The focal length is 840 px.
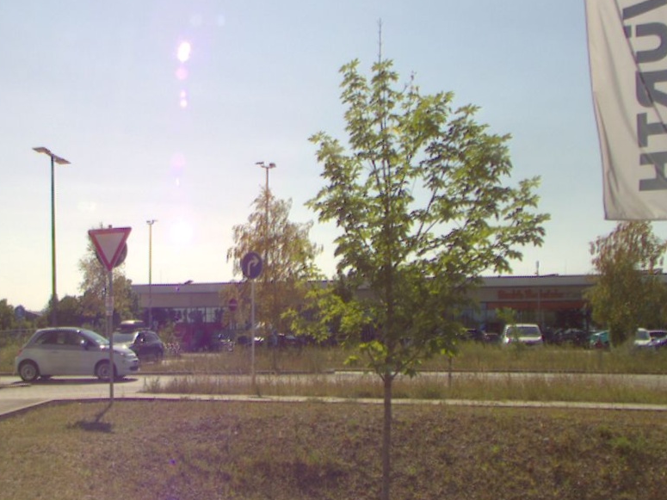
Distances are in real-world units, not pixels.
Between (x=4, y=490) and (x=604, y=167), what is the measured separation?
7.50m

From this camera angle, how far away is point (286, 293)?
129 ft

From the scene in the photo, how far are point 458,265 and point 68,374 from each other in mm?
16480

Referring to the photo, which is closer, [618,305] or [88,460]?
[88,460]

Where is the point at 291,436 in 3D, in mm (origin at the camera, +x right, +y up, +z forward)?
(-597, -2574, 12095)

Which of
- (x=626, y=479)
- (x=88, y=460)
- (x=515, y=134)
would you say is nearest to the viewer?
(x=515, y=134)

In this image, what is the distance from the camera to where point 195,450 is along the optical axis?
1117 cm

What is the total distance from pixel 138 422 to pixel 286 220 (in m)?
29.7

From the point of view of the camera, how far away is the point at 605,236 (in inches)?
1472

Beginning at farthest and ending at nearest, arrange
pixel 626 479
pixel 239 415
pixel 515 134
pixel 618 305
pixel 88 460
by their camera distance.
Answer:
pixel 618 305, pixel 239 415, pixel 626 479, pixel 88 460, pixel 515 134

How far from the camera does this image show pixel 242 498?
10543 millimetres

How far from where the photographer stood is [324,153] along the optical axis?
960cm

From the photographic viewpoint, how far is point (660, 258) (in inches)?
1471

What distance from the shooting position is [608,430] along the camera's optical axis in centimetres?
1196

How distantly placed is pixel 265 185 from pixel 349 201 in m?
32.3

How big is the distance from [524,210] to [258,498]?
15.3 feet

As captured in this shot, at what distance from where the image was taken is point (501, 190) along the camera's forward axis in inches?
394

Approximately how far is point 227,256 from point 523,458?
30545 millimetres

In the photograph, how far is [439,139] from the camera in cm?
891

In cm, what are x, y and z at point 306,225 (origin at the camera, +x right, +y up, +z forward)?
(-131, 108, 3987)

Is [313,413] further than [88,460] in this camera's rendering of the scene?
Yes

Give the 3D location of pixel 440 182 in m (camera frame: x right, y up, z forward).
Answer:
(1.01, 0.63, 8.88)

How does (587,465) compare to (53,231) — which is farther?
(53,231)
